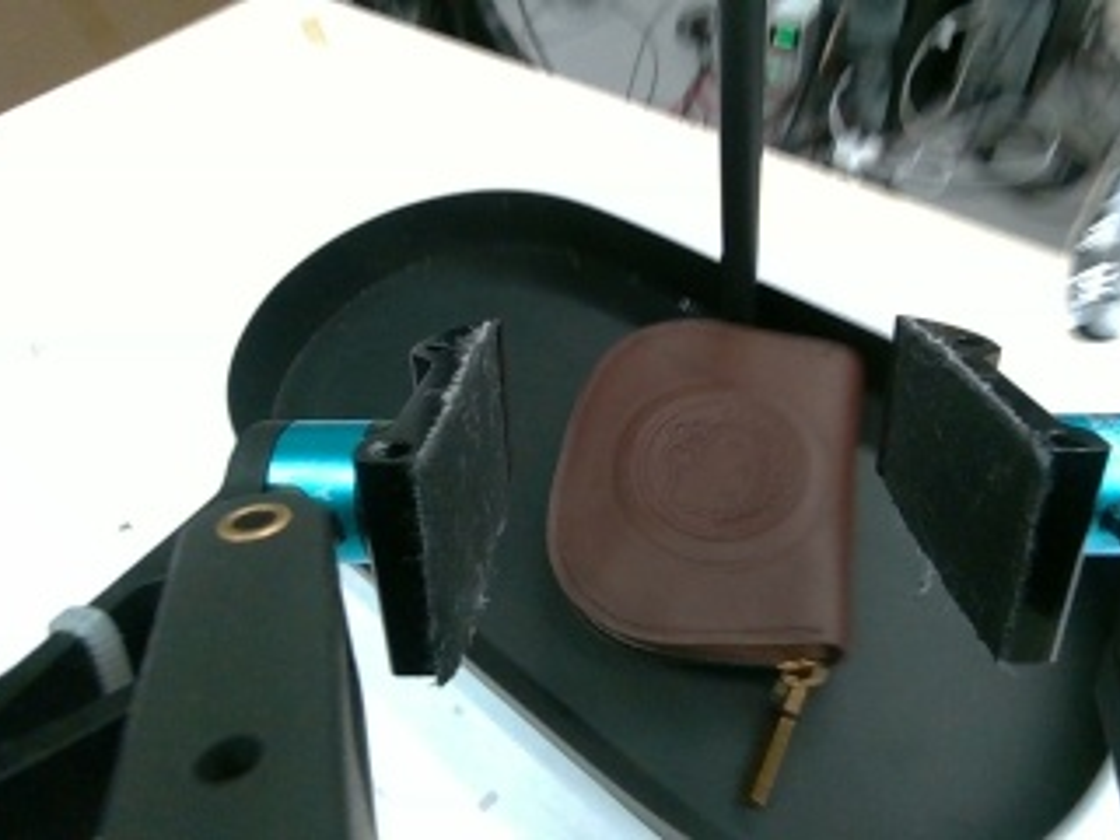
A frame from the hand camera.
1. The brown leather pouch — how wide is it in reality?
83 millimetres
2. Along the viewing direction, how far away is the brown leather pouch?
209 millimetres
